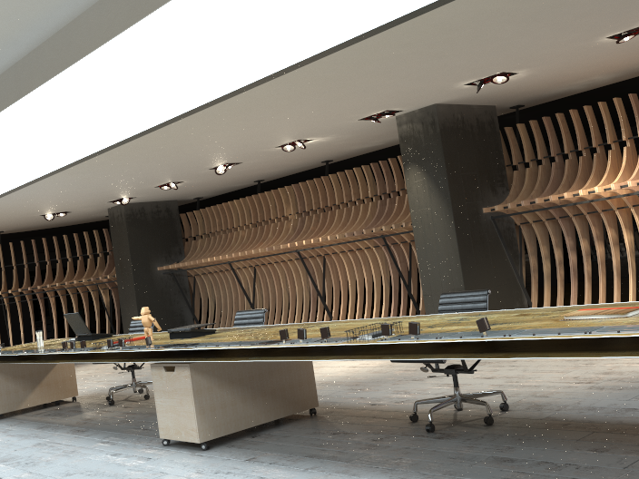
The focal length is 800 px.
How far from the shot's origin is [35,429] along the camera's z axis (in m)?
8.07

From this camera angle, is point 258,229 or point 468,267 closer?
point 468,267

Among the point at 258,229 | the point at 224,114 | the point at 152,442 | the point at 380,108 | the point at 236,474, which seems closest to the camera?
the point at 236,474

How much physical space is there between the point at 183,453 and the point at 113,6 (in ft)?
10.6

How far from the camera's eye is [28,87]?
5094mm

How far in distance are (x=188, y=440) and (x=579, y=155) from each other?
12384mm

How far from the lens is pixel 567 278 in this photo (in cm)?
1710

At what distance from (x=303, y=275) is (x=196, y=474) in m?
7.94

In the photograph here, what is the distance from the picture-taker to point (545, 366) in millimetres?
7166

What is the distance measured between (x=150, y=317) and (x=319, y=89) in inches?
99.9

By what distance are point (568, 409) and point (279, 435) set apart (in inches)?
81.9

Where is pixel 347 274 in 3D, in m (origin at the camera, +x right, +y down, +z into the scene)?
(0.43, 0.54, 12.43)

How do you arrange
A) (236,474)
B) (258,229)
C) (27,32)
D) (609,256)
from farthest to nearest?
(609,256)
(258,229)
(236,474)
(27,32)

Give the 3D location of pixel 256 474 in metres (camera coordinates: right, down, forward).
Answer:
(-0.38, 1.42, 4.96)

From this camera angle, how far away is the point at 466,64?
23.5 feet

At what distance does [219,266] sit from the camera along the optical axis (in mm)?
14422

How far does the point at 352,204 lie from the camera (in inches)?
479

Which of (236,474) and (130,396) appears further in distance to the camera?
(130,396)

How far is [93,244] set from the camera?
21.6 m

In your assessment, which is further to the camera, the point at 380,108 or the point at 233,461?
the point at 380,108

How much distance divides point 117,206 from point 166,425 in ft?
30.2

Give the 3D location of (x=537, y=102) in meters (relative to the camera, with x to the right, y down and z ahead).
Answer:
(2.73, -1.71, 9.91)

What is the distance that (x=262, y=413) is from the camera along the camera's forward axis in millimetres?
6213
